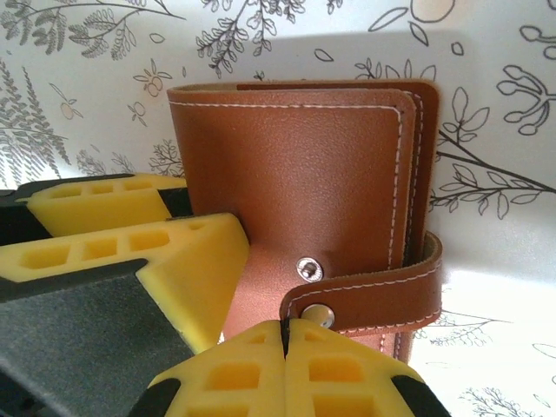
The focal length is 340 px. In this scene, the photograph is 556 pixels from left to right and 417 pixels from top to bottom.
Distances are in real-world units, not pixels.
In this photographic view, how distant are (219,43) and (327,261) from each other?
2.90 inches

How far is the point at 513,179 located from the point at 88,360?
109 millimetres

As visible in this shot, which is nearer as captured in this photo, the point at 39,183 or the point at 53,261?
the point at 53,261

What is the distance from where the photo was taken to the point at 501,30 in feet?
0.230

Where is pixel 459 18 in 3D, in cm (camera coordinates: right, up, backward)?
(3.9, 4.1, -7.3)

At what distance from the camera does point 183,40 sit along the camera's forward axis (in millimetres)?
110

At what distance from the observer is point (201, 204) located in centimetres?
11.4

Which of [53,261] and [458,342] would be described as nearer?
[53,261]

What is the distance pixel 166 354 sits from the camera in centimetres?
8.6

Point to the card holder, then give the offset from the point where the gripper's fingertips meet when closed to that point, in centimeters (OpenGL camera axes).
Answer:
(295, 165), offset (0.3, 4.7, 0.5)

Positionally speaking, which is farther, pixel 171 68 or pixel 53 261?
pixel 171 68

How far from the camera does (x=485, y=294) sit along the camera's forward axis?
0.098 metres

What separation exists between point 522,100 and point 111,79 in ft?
0.455

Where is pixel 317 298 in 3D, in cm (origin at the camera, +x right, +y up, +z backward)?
(1.0, -2.3, -8.8)

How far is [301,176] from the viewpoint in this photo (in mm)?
89

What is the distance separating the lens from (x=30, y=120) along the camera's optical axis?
0.592 feet

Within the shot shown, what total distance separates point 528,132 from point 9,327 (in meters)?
0.117

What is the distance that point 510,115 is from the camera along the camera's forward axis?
0.249 feet
